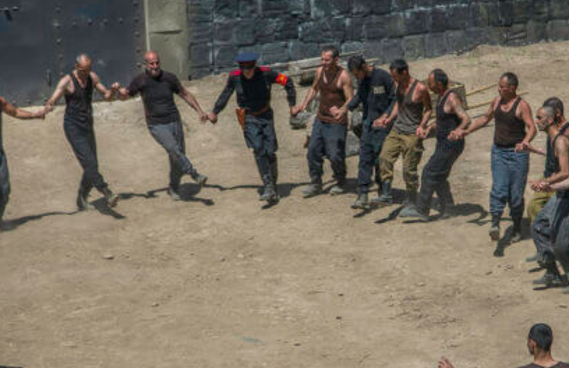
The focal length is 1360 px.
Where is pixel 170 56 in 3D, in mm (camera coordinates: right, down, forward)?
(-1574, -1771, 19164)

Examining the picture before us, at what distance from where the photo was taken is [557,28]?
68.8 feet

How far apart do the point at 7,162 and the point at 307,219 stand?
4012 mm

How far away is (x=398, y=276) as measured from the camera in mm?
13590

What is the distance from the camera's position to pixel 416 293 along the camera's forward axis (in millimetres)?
13147

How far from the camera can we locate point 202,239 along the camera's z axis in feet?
49.2

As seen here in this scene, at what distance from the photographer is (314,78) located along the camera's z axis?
17.1m

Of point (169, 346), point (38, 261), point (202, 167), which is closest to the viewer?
point (169, 346)

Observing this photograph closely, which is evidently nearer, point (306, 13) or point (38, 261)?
point (38, 261)

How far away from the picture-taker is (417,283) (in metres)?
13.4

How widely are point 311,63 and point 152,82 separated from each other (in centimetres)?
319

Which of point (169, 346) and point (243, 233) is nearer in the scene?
point (169, 346)

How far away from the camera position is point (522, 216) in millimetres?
14063

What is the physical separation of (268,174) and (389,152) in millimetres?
1583

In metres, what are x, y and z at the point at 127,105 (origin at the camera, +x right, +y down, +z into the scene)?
(-2.12, -1.07, 18.70)

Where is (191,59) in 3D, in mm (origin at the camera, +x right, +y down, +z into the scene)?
(-1292, -1742, 19256)

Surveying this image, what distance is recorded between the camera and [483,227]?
574 inches

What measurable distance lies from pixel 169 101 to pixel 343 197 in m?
2.30

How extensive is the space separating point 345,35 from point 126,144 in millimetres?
3900

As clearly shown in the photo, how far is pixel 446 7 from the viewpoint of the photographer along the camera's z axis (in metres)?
20.3

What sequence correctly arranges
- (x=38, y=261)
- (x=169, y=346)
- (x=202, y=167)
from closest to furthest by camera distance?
(x=169, y=346) < (x=38, y=261) < (x=202, y=167)

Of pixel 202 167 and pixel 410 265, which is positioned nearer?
pixel 410 265

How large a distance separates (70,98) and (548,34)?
28.0 feet
